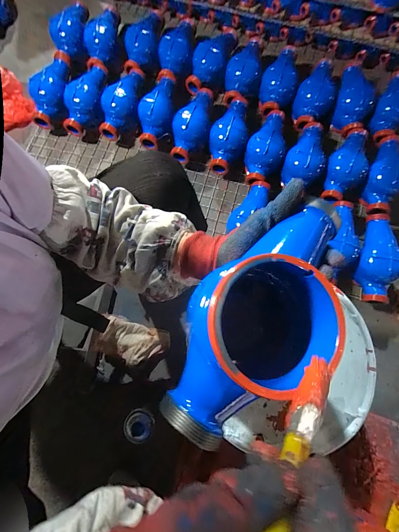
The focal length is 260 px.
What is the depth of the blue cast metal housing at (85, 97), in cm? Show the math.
Edge pixels: (90, 59), (81, 136)
Real span ≈ 24.1 cm
Span in pixels = √((90 - 81)² + (136 - 59)²) = 78 px
Depth = focal length × real span / span in pixels = 260 × 24.1 / 78 = 80.3 cm
